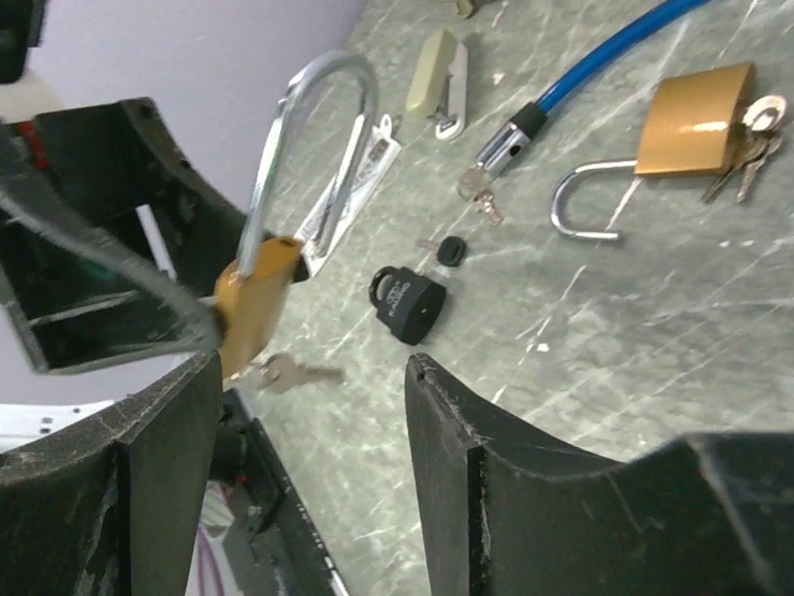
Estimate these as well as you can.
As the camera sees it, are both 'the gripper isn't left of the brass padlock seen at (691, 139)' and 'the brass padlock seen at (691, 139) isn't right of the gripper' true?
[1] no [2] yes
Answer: 1
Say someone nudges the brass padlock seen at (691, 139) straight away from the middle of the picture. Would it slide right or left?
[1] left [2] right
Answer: 2
